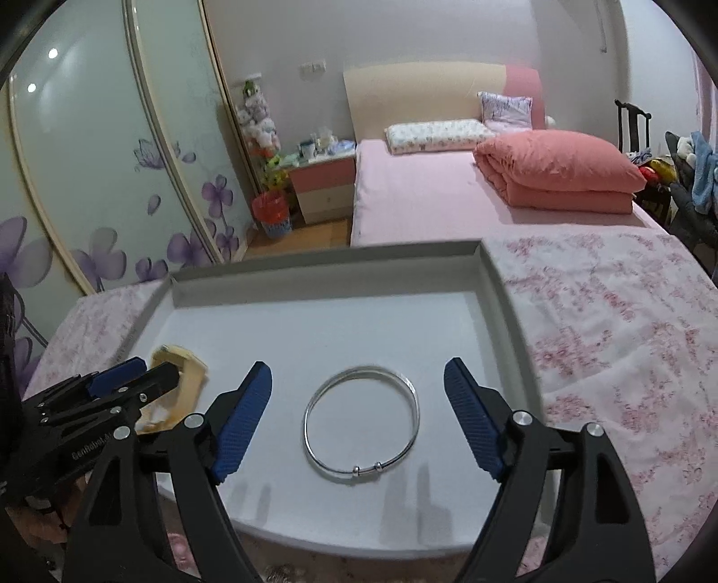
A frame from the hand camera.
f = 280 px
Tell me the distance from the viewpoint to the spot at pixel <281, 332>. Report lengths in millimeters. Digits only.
215
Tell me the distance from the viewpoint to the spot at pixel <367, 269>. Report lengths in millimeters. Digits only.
231
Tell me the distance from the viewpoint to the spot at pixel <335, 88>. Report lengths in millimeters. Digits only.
1552
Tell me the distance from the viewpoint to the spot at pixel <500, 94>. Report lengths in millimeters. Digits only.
1393
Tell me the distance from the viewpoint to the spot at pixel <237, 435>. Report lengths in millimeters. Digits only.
74
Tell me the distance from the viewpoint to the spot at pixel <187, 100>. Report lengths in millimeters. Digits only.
1125
